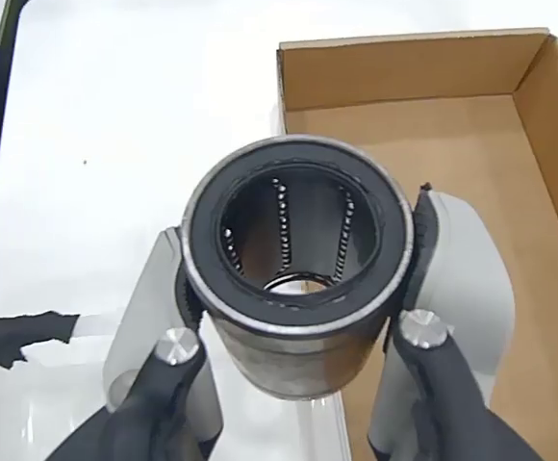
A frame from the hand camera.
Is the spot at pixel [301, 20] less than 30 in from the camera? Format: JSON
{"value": true}
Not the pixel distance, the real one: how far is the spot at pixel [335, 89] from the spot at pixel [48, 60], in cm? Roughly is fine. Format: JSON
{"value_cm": 25}
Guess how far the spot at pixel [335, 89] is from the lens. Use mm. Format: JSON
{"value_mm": 360}
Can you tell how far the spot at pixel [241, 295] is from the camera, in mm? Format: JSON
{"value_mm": 104}
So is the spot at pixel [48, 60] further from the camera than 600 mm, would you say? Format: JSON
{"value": false}
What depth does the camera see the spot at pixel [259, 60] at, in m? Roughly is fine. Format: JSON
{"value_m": 0.41}
